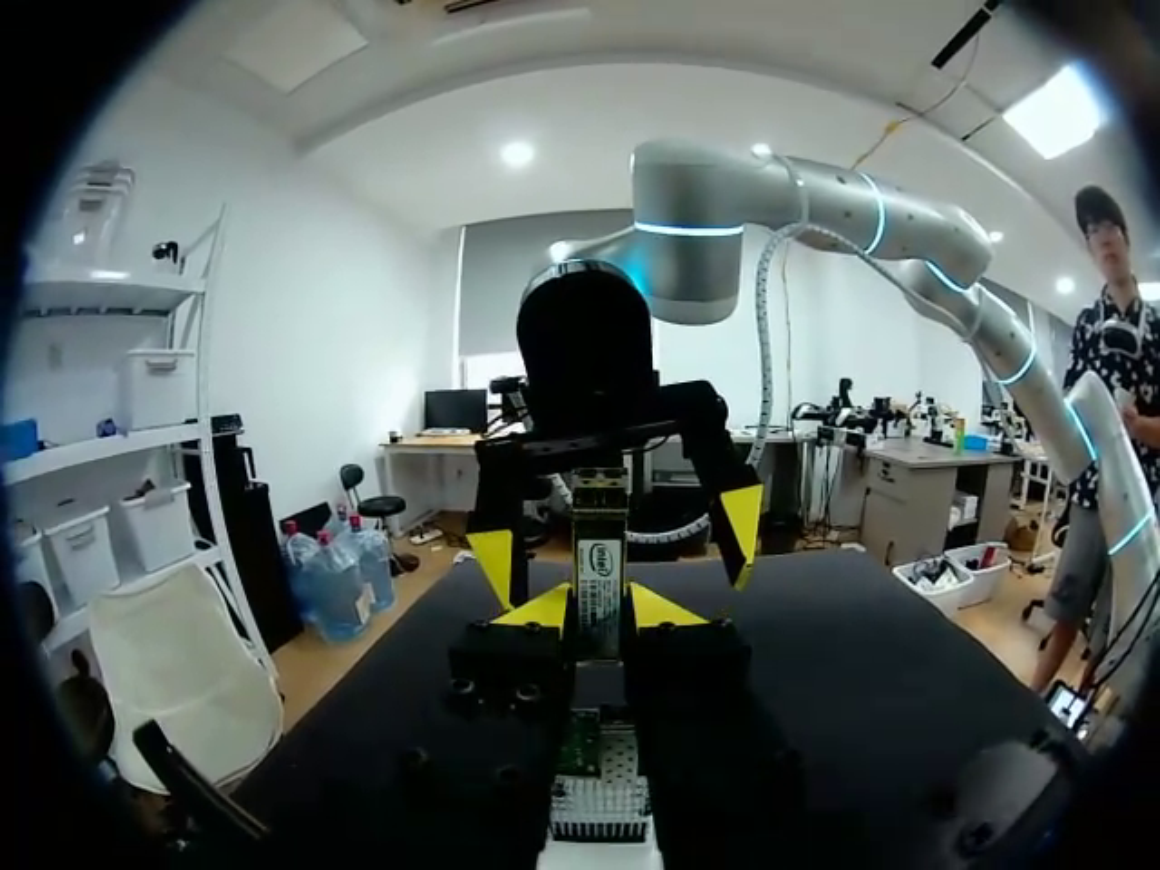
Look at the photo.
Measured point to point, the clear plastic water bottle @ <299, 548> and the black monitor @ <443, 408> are 1897 mm apart.
